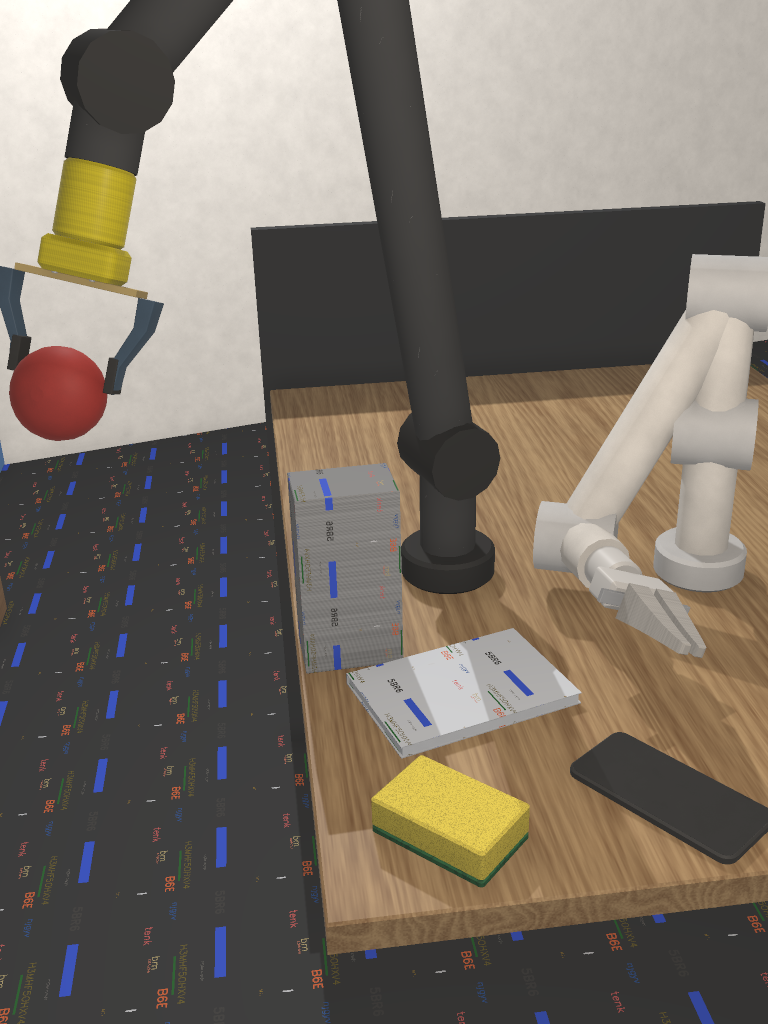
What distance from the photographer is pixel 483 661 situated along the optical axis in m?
1.004

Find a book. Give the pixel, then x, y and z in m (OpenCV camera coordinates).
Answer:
[460, 691], at (0.068, 0.160, 0.962)

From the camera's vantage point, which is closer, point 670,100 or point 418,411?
point 418,411

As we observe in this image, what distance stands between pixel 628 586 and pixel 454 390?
0.258 m

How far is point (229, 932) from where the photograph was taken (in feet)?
5.346

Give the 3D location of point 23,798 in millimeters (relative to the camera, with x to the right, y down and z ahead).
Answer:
(-638, 507, 1915)

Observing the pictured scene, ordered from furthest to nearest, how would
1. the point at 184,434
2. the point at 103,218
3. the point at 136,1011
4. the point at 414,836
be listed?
the point at 184,434
the point at 136,1011
the point at 103,218
the point at 414,836

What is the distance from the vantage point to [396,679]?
0.981 metres

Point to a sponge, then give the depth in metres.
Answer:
[451, 820], 0.783 metres

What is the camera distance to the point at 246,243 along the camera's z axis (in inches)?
129.89

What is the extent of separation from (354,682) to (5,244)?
2482mm

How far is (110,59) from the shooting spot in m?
0.842

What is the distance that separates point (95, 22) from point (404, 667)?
8.300 ft

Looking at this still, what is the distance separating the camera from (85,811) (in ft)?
6.168

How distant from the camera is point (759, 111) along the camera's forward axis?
379.6 cm

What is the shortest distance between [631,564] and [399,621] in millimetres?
223

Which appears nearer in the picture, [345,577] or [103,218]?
[103,218]

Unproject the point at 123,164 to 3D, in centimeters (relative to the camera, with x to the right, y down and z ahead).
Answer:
(-21.2, -28.3, 88.1)

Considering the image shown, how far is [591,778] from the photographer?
2.813 feet
